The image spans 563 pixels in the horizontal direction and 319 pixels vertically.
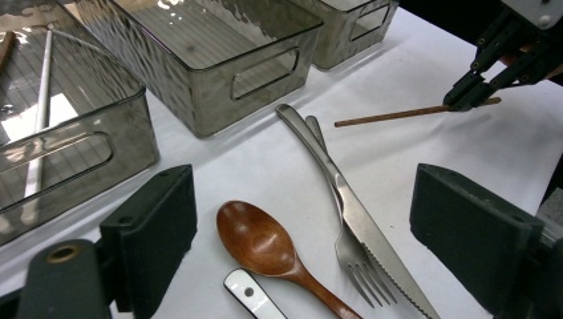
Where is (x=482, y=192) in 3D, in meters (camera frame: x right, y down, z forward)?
(0.053, 0.008, 0.075)

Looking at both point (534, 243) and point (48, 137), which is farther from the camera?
point (48, 137)

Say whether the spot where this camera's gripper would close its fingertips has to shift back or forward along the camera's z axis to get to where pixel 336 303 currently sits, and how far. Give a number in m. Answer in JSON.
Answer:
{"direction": "forward", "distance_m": 0.075}

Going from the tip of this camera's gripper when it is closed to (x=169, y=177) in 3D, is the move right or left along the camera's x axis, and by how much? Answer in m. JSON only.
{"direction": "left", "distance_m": 0.043}

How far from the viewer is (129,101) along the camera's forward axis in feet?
0.60

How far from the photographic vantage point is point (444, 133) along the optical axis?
0.33 meters

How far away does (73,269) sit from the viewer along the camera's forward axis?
55 mm

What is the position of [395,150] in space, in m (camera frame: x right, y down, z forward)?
(0.118, -0.009, 0.298)

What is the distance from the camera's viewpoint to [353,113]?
32.4cm

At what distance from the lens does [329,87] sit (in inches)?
13.68

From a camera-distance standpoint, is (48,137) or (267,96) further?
(267,96)

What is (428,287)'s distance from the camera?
21.5cm

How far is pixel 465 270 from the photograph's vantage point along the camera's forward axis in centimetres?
7.6

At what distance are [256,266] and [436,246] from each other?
0.13 metres

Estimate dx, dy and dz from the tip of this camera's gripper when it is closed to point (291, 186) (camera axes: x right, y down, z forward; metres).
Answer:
(-0.001, 0.016, 0.138)

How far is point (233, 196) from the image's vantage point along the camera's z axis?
238mm

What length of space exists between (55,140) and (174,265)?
0.14 meters

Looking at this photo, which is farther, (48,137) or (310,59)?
(310,59)

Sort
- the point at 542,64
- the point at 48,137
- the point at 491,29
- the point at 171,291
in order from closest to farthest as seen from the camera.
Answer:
the point at 48,137
the point at 171,291
the point at 542,64
the point at 491,29

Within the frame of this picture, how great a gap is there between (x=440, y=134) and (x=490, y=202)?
288mm

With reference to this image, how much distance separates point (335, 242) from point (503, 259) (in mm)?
167

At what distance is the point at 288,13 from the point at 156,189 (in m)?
0.29

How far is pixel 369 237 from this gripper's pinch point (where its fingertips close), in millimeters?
129

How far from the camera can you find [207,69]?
8.34 inches

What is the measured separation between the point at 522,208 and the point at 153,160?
34.6 centimetres

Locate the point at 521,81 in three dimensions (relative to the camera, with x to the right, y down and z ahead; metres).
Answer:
(0.219, -0.071, 0.261)

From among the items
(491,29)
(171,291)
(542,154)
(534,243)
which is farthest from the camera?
(542,154)
